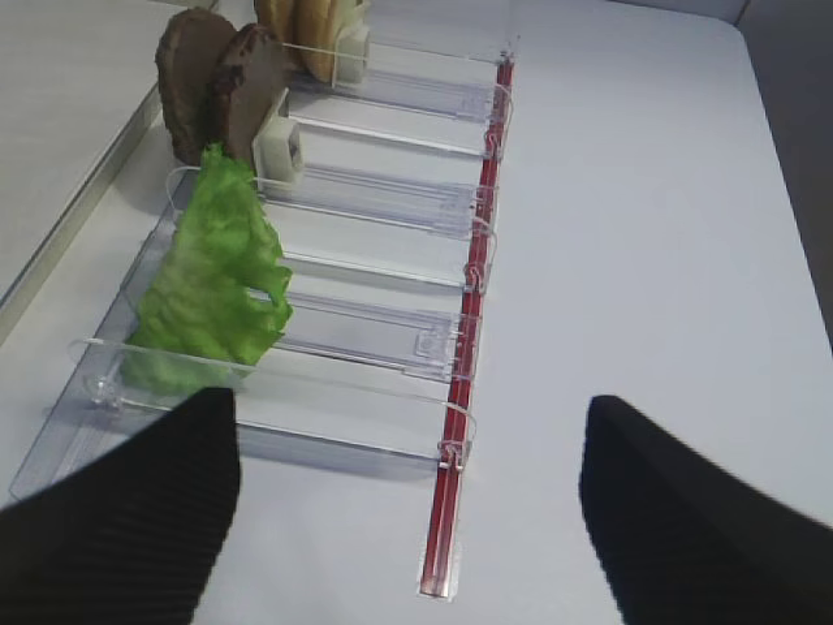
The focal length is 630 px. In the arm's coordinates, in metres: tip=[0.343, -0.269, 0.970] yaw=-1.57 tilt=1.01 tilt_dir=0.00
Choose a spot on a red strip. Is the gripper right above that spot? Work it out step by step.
Red strip: at (456, 429)
Where the gripper would land: (410, 604)
Offset right in the image ≈ 0.022 m
Offset up in the image ≈ 0.078 m
Image right, in the arm's axes = (cos(yaw), sin(yaw)) = (cos(-1.57), sin(-1.57)) = (0.001, -1.000)
Image up, in the arm's axes = (-sin(yaw), cos(yaw)) = (1.000, 0.001)
Move = offset right · image right + offset up · image up = 0.022 · (0.001, -1.000) + 0.078 · (1.000, 0.001) = (0.078, -0.022) m
Goal = tip + move = (0.343, -0.269) + (0.078, -0.022) = (0.421, -0.291) m
Distance to move = √(0.078² + (-0.022)²) = 0.081 m
Lined up (within 0.02 m)? 0.081 ≥ 0.02, so no
